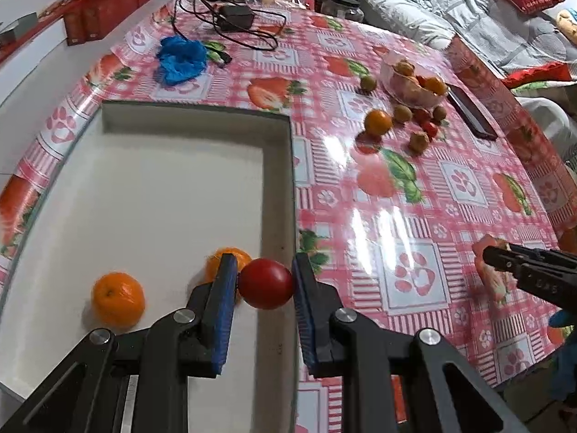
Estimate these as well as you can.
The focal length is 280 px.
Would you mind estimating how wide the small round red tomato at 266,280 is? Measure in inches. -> approximately 0.9 inches
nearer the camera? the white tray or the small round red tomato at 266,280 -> the small round red tomato
